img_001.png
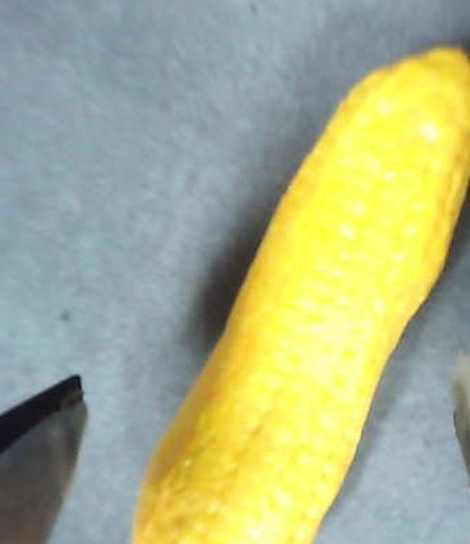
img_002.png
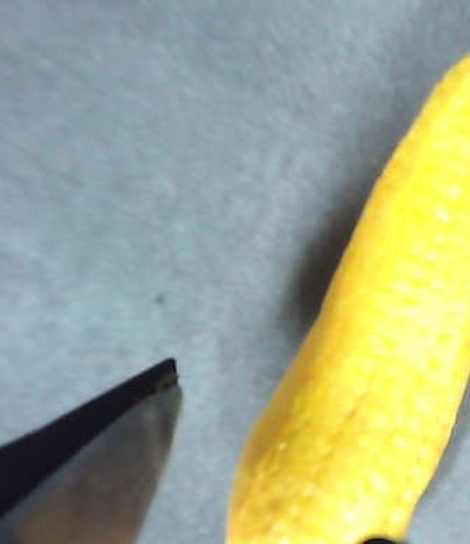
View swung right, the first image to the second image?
no
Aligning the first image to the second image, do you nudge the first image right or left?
right
